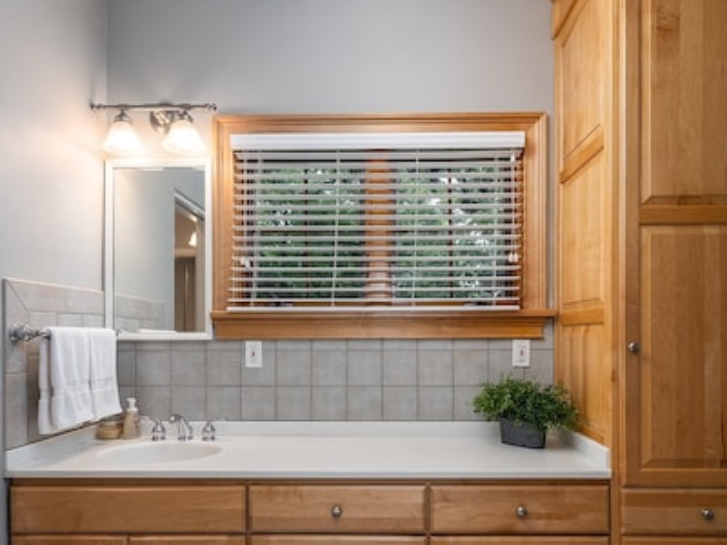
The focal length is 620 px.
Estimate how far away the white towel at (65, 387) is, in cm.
211.7
